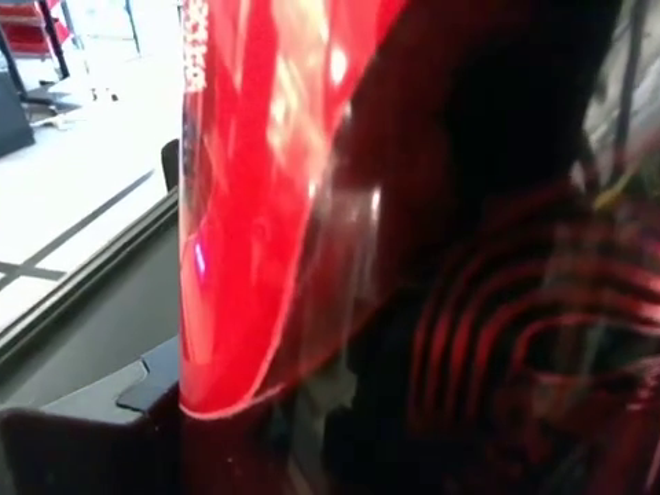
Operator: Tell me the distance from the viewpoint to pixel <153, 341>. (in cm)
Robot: 39.5 centimetres
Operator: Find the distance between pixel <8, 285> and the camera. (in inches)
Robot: 79.7 inches
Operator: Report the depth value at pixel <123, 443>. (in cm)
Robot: 5.1 centimetres
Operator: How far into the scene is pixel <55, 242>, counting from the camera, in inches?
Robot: 91.9 inches
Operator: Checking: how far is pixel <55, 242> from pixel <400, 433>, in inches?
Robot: 106.3 inches
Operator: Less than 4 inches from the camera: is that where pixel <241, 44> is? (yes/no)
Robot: Yes
